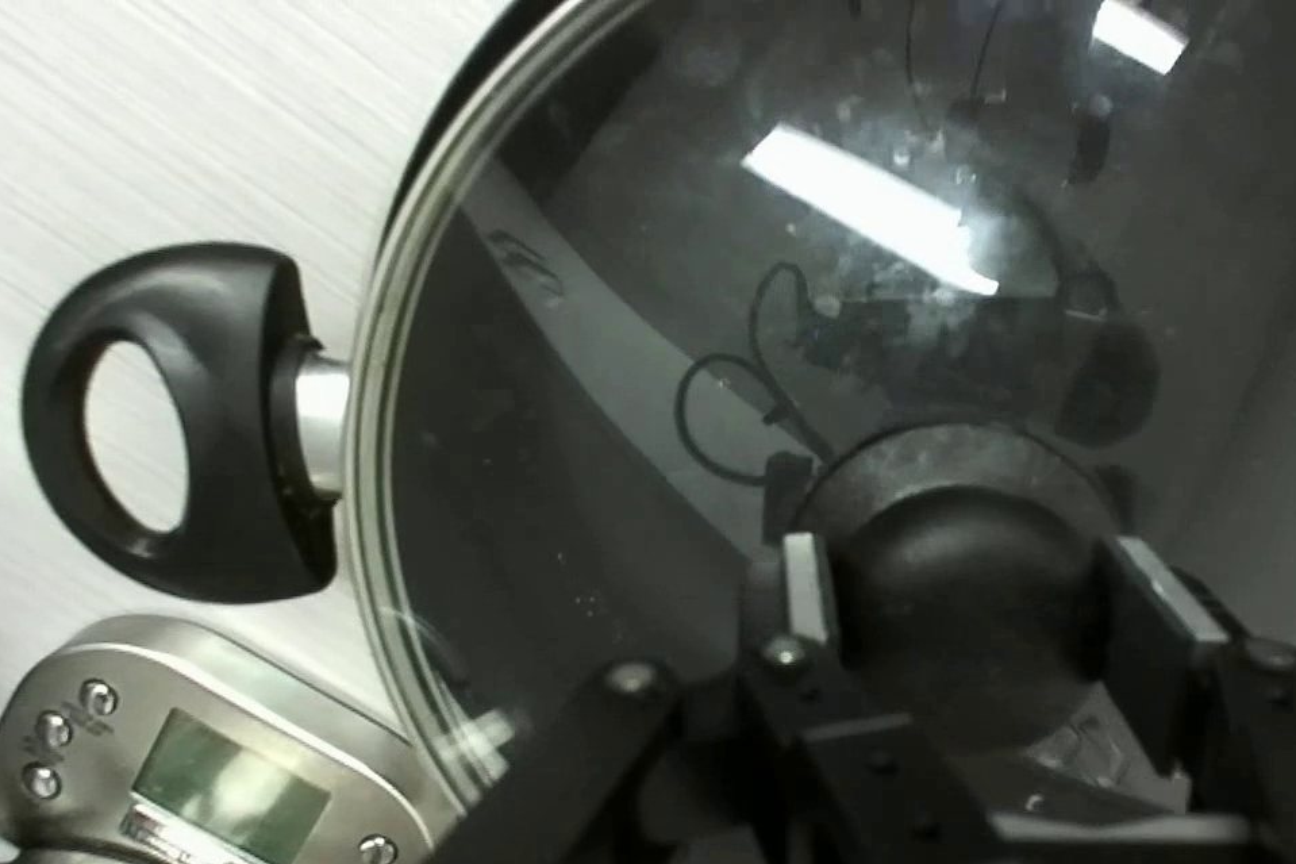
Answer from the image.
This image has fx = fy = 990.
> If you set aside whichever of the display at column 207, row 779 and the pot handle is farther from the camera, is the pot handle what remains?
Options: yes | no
yes
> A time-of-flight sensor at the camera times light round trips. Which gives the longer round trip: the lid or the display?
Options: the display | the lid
the display
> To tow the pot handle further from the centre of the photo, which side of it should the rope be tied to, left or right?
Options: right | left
left
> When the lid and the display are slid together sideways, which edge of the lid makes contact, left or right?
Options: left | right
left
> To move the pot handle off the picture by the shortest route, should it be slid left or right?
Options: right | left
left
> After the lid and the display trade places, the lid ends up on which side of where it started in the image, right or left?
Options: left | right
left
